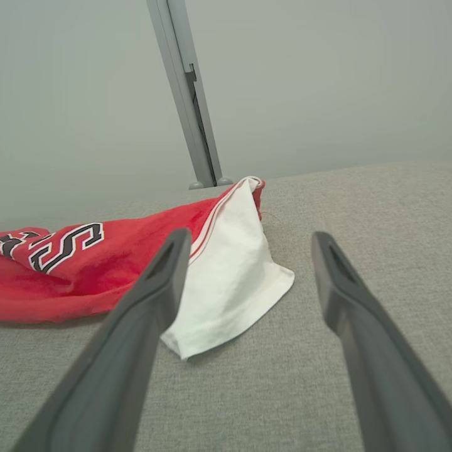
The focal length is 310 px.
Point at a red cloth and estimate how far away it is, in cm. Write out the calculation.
Position in the image: (64, 278)
Endpoints: (54, 233), (63, 320)
Apparent size = √((63 - 54)² + (320 - 233)²) = 87 px
Actual size ≈ 7.2 cm
Distance from the camera = focal length × actual size / apparent size = 310 × 7.2 / 87 = 25.7 cm
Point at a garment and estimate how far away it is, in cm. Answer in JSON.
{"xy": [28, 275], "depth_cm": 27.0}
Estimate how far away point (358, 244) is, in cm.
28.7
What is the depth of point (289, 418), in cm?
17.5
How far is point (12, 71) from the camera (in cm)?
62.2
